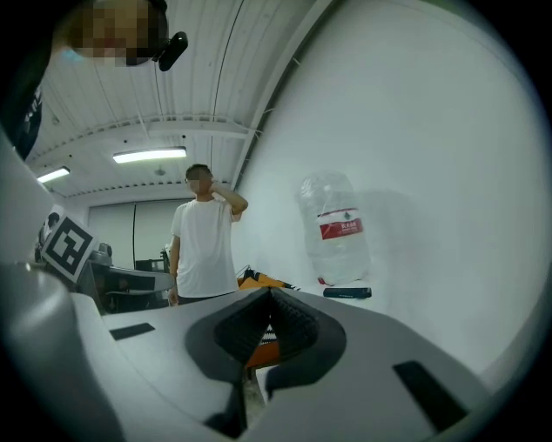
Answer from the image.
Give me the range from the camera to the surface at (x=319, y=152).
32.4 in.
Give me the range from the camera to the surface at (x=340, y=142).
26.1 in.
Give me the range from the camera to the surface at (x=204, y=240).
29.6 in.
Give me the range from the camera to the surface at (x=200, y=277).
26.3 in.
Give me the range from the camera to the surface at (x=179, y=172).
97.2 in.
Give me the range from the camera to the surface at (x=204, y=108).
51.0 in.
